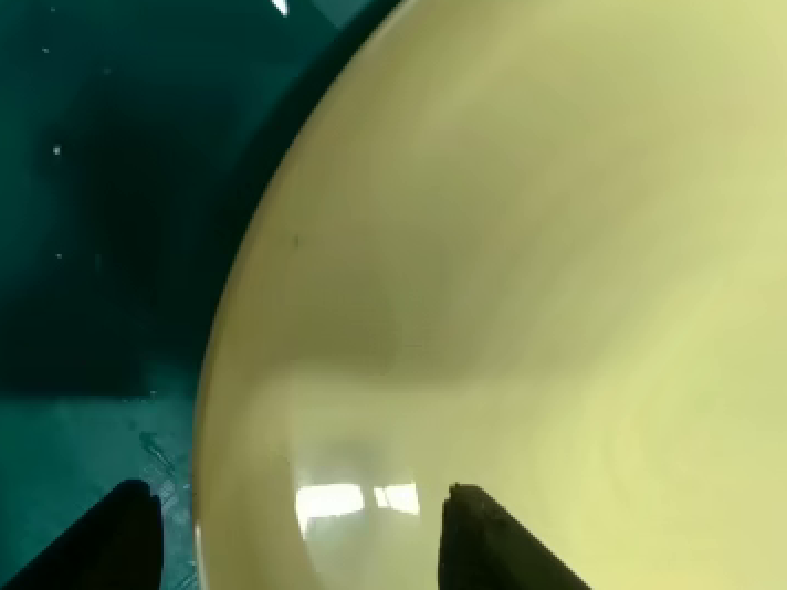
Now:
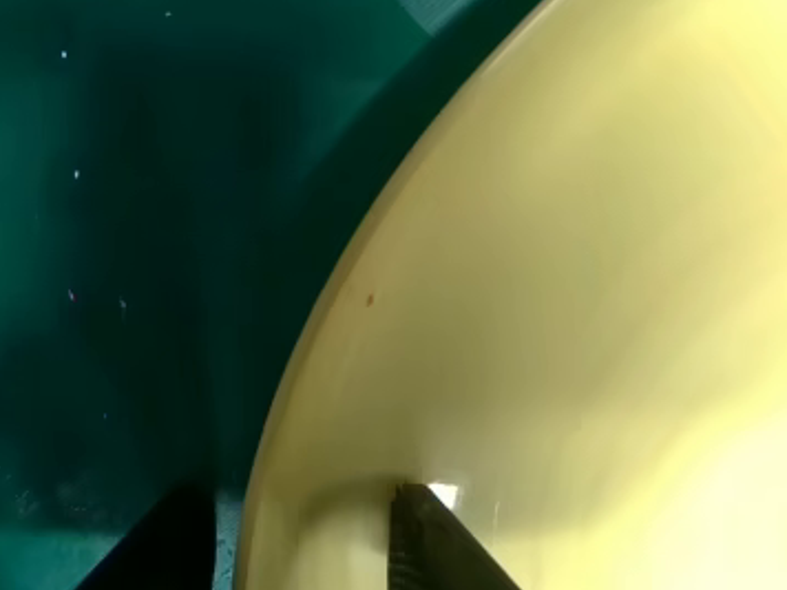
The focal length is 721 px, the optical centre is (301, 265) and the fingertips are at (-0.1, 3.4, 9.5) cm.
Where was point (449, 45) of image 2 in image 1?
[349, 36]
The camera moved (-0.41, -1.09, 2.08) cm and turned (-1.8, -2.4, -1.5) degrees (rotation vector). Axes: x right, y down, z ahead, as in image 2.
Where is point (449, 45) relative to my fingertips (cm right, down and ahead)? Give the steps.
Match in image 1: (349, 36)
Lens distortion: small
Without the rotation = (349, 36) rotated by (1.8, 2.4, 1.5) degrees = (386, 12)
Shift in x = 386 - 449 = -63 px
Pixels from centre = 386 - 301 = 85 px
Depth = (focal length * move right - pixels from centre * move ahead) / shift = (721 * (-0.41) - 85 * 2.08) / (-63) = (-295.61 - 176.8) / (-63) = -472.41 / (-63) = 7.5 cm
Right of the camera = (x - centre x) * depth / focal length = (449 - 301) * 7.5 / 721 = 1.5 cm
Down from the camera = (y - centre y) * depth / focal length = (45 - 265) * 7.5 / 721 = -2.3 cm
From the fingertips = (right, down, depth) - fingertips = (1.5, -2.3, 7.5) - (-0.1, 3.4, 9.5) = (1.6, -5.7, -2.0) cm
Between the fingers? no
